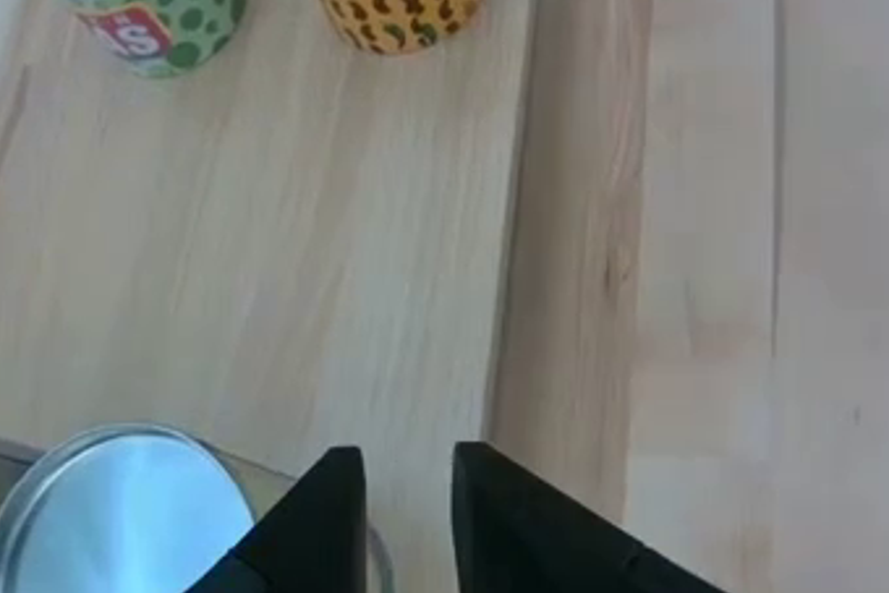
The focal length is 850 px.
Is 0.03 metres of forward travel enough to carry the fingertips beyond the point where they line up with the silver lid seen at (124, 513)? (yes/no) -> no
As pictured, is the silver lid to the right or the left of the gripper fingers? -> left
